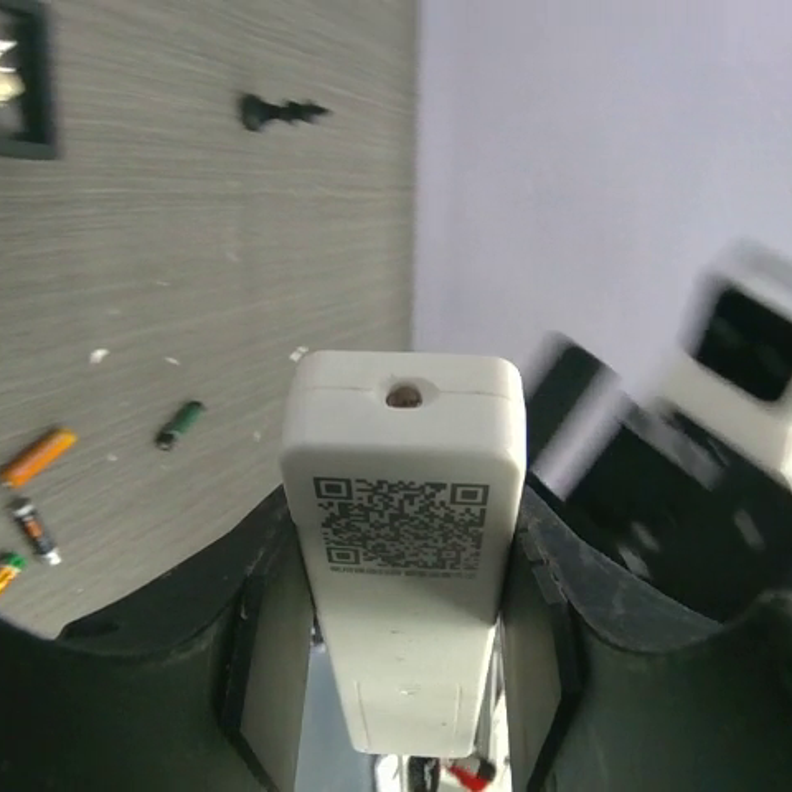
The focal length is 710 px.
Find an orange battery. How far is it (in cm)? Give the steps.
Pixel: (32, 461)
Edge pixels: (3, 484), (69, 432)
Span in pixels = sqrt((69 - 3)^2 + (484 - 432)^2) = 84 px
Physical span ≈ 4.1 cm
Distance = focal length * physical span / span in pixels = 710 * 4.1 / 84 = 34.7 cm
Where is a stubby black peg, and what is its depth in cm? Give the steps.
Pixel: (261, 111)
Edge pixels: (240, 111), (316, 120)
Span in pixels = sqrt((316 - 240)^2 + (120 - 111)^2) = 77 px
Physical span ≈ 5.5 cm
Distance = focal length * physical span / span in pixels = 710 * 5.5 / 77 = 50.7 cm
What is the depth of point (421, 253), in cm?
88.5
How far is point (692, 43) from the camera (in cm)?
74.2
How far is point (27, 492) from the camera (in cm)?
36.9
